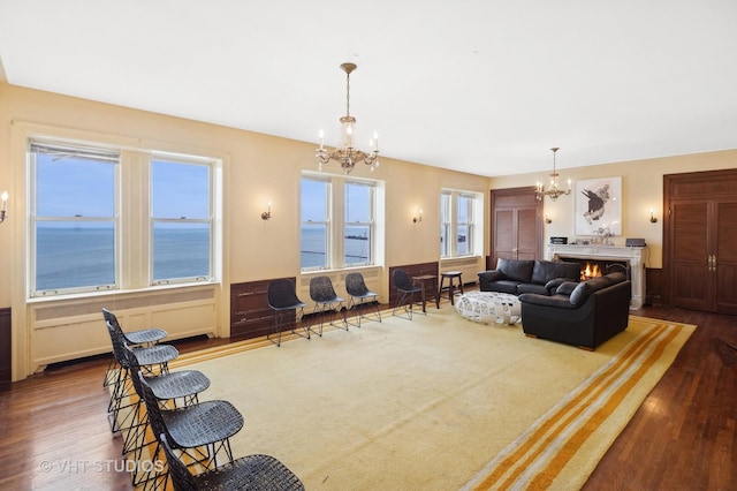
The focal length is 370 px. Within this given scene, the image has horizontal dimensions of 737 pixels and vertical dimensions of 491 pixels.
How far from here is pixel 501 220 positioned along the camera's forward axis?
9531 mm

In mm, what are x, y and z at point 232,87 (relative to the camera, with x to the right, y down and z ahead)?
(-1375, -1595, 3693)

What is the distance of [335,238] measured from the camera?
6.62 m

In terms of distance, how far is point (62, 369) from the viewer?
3947 millimetres

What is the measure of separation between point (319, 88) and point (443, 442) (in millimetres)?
3346

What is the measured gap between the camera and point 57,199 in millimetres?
4043

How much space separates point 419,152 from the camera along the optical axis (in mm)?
6730

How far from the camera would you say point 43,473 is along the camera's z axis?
2.32 meters

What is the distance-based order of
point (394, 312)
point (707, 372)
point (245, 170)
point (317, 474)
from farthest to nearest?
point (394, 312) → point (245, 170) → point (707, 372) → point (317, 474)

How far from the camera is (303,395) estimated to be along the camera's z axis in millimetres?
3350

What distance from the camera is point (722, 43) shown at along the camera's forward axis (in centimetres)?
283

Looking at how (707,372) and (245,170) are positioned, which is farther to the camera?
(245,170)

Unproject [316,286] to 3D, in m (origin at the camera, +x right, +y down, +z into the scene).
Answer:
(-0.80, 0.62, 5.58)

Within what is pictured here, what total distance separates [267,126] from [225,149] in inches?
26.3

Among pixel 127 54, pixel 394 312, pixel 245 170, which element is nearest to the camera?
pixel 127 54

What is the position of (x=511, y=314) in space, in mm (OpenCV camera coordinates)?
(2207, 1055, 5645)

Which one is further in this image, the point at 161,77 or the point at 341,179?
the point at 341,179

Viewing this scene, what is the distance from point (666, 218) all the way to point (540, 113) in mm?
4448

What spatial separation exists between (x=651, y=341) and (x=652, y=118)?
9.59 feet

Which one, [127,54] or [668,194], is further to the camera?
[668,194]

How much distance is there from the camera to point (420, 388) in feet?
11.4

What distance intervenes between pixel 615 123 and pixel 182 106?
5.53 metres

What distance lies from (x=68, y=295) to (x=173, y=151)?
6.62ft
